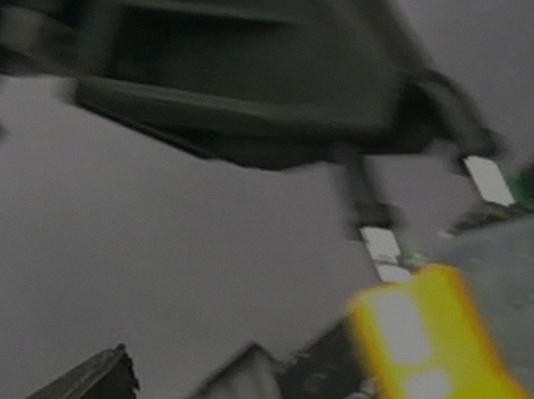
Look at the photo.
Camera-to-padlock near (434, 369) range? 161 millimeters
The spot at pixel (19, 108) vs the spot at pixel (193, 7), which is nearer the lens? the spot at pixel (193, 7)
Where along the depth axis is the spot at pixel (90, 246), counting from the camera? 828 millimeters
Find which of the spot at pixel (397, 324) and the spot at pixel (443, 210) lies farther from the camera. the spot at pixel (443, 210)
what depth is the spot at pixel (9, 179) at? 788 millimeters
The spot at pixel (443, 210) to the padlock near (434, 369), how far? 715 millimeters
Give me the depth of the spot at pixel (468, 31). 810 millimeters
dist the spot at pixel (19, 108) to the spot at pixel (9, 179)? 66 millimeters
